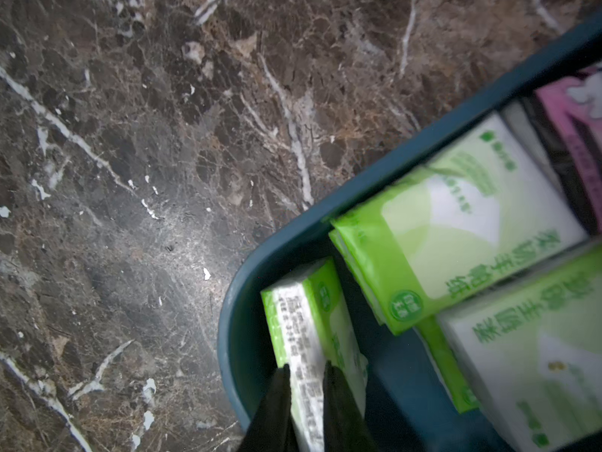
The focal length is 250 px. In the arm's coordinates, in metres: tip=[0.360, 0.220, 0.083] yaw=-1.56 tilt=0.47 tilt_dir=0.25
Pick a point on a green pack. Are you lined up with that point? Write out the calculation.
Green pack: at (309, 325)
Where the gripper would land: (307, 364)
Offset right in the image ≈ 0.000 m
Offset up in the image ≈ 0.015 m
Image right, in the arm's axes = (cos(yaw), sin(yaw)) = (cos(-1.56), sin(-1.56)) = (0.011, -1.000)
Image up, in the arm's axes = (-sin(yaw), cos(yaw)) = (1.000, 0.011)
Move = offset right × image right + offset up × image up = 0.000 × (0.011, -1.000) + 0.015 × (1.000, 0.011) = (0.015, 0.000) m
New position = tip + move = (0.360, 0.220) + (0.015, 0.000) = (0.375, 0.220) m
Length of the move = √(0.015² + 0.000²) = 0.015 m
Lined up (within 0.02 m)? 0.015 < 0.02, so yes
